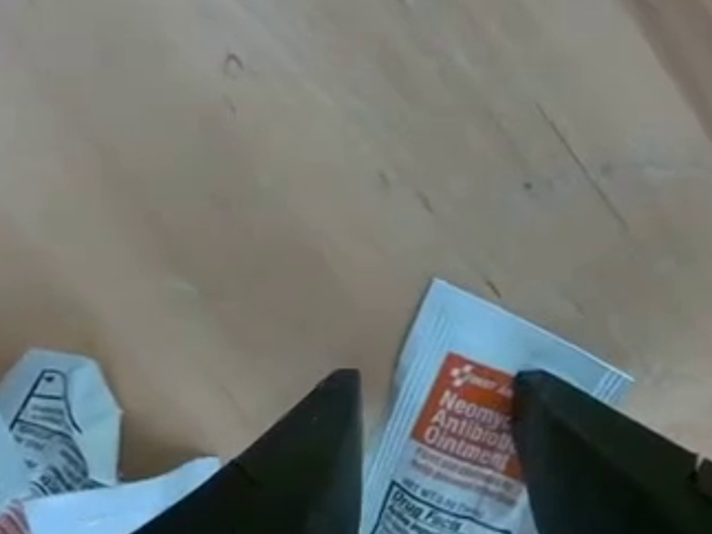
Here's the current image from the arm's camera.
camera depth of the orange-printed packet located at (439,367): 9 cm
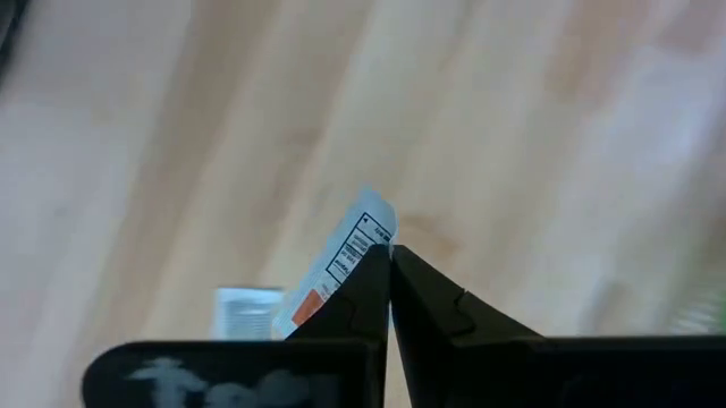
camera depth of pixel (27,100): 16 cm
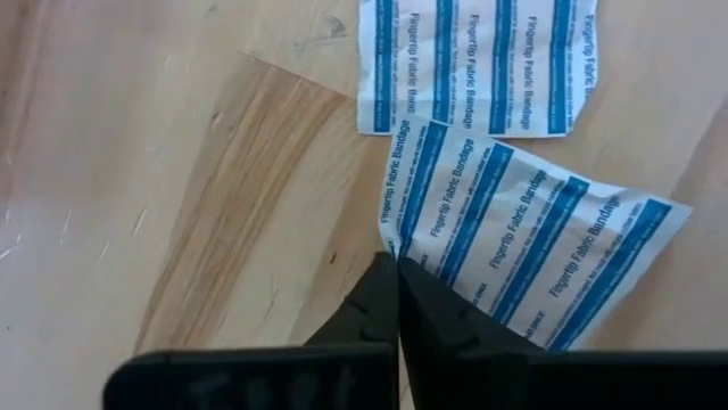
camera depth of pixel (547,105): 8 cm
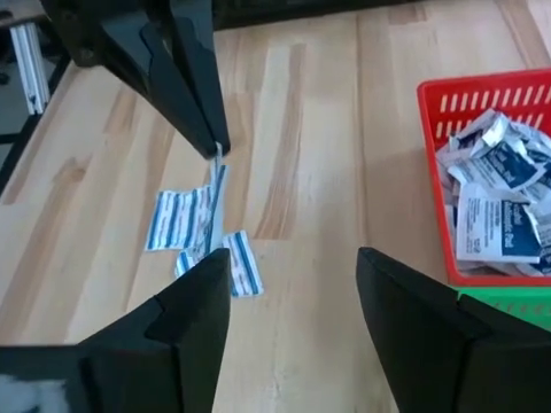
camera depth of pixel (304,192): 31 cm
